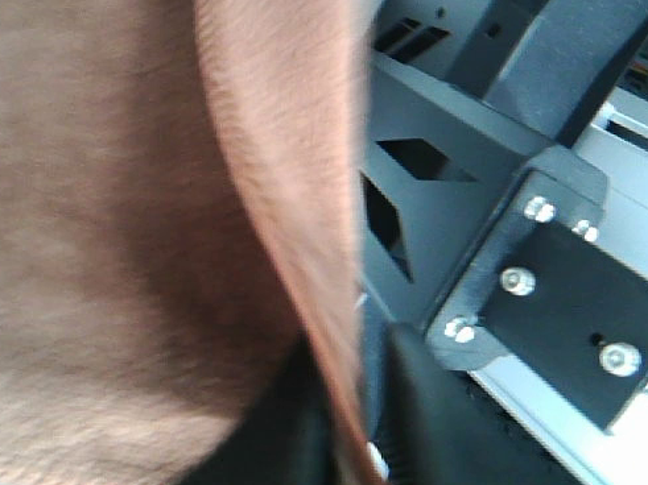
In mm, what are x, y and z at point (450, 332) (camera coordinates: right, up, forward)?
(44, -31, 225)

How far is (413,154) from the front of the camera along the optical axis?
0.885 feet

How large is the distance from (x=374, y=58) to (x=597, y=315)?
20.3cm

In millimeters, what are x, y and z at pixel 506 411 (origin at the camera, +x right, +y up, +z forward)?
(98, -91, 354)

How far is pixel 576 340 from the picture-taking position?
0.664 feet

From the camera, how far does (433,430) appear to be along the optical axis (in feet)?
0.273

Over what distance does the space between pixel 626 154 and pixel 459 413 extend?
0.927 feet

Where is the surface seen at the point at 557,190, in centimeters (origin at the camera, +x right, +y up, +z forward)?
(7.8, 1.7, 21.3)

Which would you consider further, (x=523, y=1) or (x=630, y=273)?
(x=523, y=1)

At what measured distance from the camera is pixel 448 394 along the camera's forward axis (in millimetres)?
91

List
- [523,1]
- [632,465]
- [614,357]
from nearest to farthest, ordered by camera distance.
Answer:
1. [614,357]
2. [523,1]
3. [632,465]

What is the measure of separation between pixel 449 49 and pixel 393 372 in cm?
22.2

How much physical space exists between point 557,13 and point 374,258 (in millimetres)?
128

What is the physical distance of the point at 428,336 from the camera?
221 mm

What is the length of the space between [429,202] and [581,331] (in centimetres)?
7.2

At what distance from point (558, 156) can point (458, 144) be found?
42 millimetres

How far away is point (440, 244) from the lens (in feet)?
0.749

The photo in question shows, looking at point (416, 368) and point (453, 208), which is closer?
point (416, 368)

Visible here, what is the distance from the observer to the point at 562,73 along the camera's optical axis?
0.952 feet

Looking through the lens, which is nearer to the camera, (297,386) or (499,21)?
(297,386)

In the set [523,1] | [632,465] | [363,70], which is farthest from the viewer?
[363,70]

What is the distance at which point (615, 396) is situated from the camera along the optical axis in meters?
0.191

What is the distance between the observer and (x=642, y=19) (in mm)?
293
